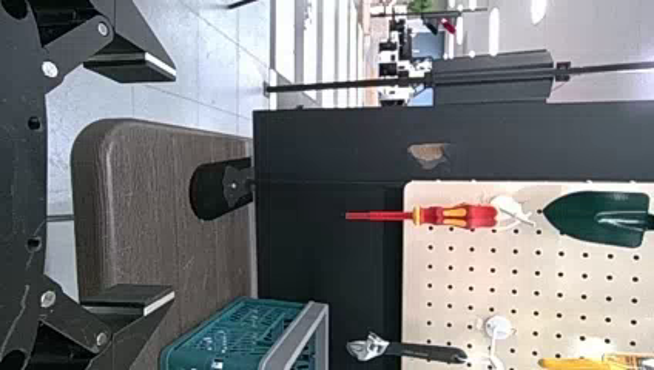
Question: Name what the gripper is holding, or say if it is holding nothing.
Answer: nothing

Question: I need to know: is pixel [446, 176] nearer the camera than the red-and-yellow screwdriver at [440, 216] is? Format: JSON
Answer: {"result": false}

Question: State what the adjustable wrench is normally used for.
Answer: turning nuts and bolts

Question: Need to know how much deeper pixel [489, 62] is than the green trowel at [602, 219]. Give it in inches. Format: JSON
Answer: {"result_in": 50.9}

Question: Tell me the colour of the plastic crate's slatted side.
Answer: teal

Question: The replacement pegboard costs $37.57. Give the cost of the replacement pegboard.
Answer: $37.57

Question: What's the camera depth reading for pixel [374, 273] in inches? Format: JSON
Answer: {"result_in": 21.8}

